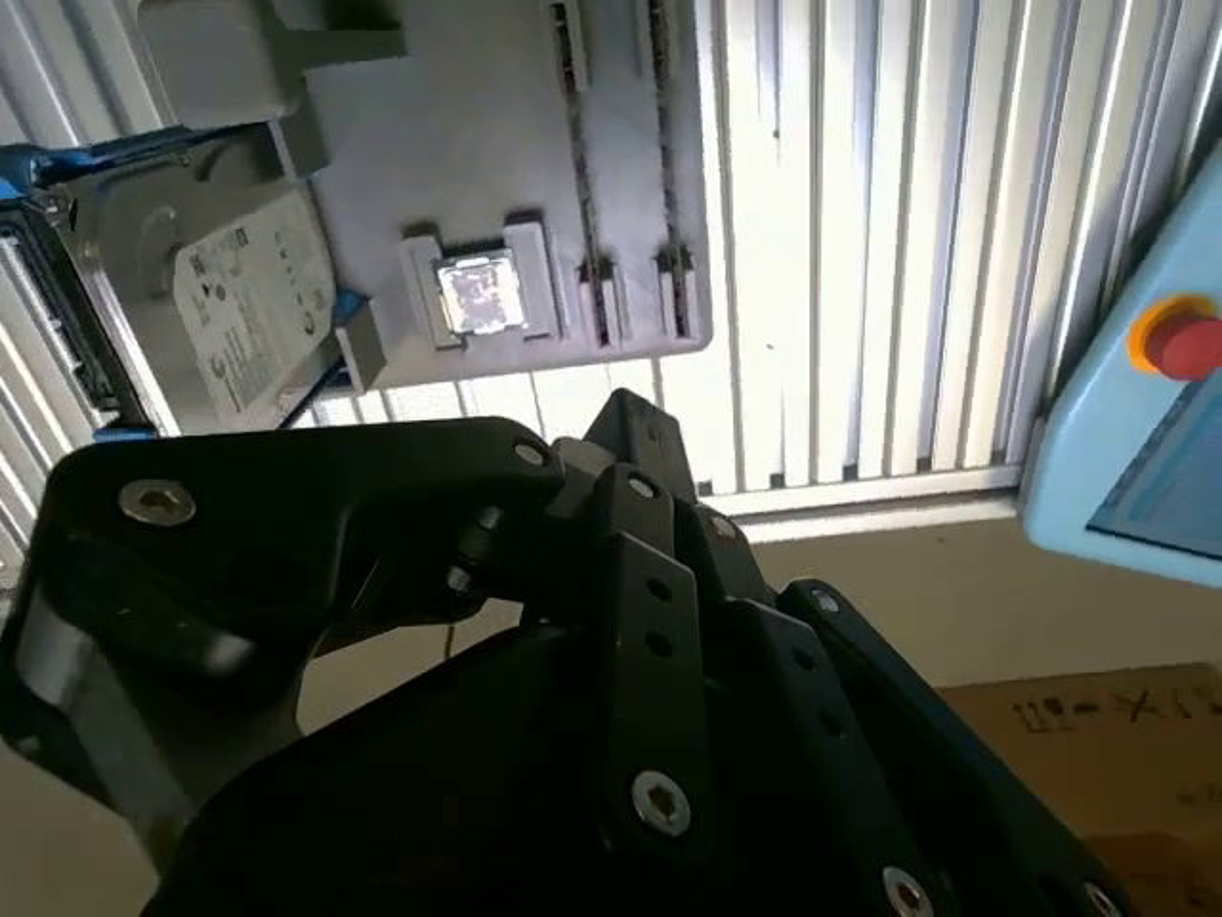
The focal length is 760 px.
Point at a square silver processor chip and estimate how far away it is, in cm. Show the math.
Position in the image: (482, 295)
Edge pixels: (473, 256), (487, 333)
Apparent size = √((487 − 473)² + (333 − 256)²) = 78 px
Real size ≈ 3.5 cm
Depth = focal length × real size / apparent size = 760 × 3.5 / 78 = 34.1 cm
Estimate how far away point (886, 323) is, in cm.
36.8
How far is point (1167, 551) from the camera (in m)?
0.39
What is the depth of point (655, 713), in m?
0.07
